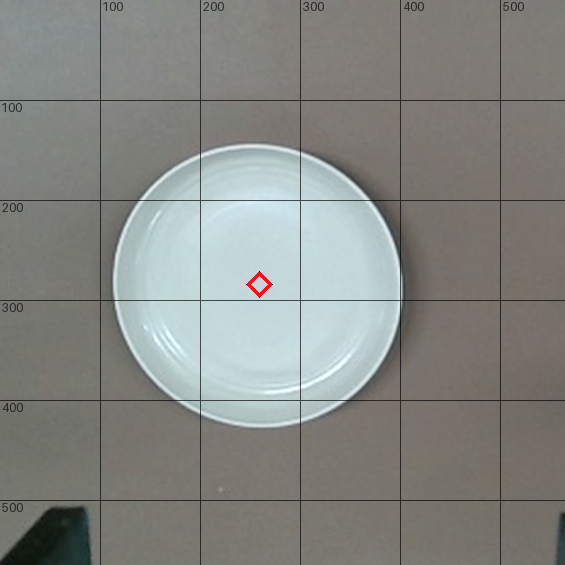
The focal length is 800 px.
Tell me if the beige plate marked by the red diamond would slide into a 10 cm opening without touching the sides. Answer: No.
